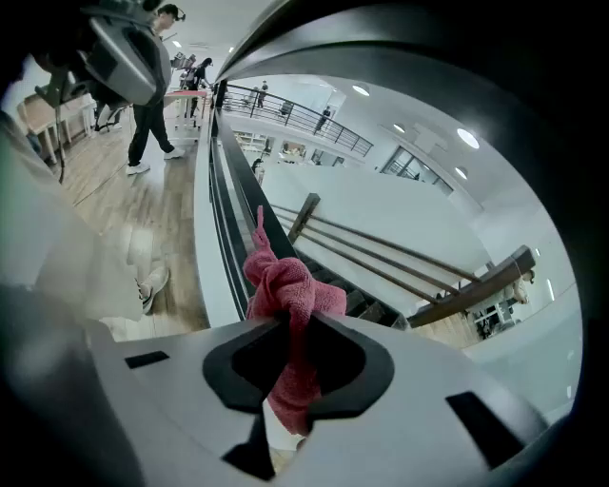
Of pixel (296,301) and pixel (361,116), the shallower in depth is pixel (296,301).
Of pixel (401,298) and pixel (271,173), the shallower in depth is pixel (401,298).
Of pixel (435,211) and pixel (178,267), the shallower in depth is pixel (178,267).
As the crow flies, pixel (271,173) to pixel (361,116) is five hundred sixty-two centimetres.
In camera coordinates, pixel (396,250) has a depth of one hundred thirty-eight centimetres.
